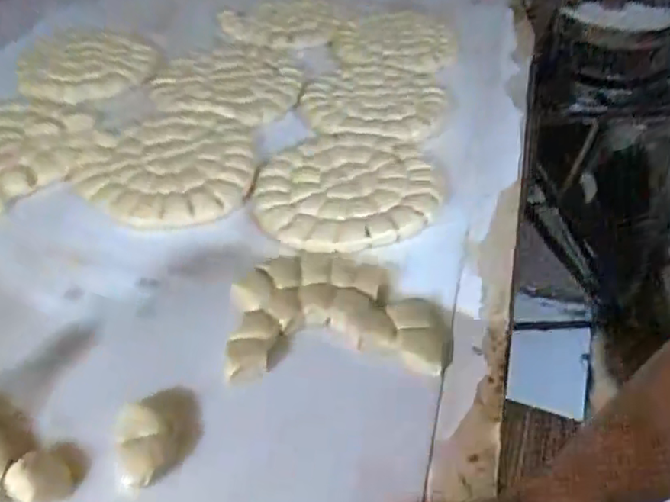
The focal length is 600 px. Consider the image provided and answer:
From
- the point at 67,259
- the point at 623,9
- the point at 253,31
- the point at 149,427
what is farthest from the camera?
the point at 623,9

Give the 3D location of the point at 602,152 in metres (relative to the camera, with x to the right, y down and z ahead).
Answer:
(0.863, -0.319, 1.942)

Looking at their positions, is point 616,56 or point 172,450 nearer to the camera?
point 172,450

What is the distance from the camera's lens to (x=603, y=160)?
1.96 meters

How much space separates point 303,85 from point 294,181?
309 millimetres

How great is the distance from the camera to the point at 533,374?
2.00 metres

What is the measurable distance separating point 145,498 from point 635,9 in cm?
165.2

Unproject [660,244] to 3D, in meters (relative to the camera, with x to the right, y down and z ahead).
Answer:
(1.178, -0.023, 2.179)

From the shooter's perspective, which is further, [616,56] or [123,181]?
[616,56]

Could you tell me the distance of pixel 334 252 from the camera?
0.79 m

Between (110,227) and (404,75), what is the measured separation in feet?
2.11

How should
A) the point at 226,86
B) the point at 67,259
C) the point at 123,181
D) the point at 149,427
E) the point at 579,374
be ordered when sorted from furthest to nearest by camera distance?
the point at 579,374 → the point at 226,86 → the point at 123,181 → the point at 67,259 → the point at 149,427

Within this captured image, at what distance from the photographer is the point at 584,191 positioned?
1.98 metres

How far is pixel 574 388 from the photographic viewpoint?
2.03 metres

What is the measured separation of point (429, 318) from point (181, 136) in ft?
1.68

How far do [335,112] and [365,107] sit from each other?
0.07 metres

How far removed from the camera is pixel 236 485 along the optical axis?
0.57 m

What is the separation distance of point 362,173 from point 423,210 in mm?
115

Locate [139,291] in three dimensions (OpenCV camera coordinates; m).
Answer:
(-0.244, 0.050, 0.751)

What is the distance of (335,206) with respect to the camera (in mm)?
831

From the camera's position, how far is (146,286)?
0.75 metres

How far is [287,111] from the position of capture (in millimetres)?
1062

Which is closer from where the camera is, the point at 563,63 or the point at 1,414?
the point at 1,414
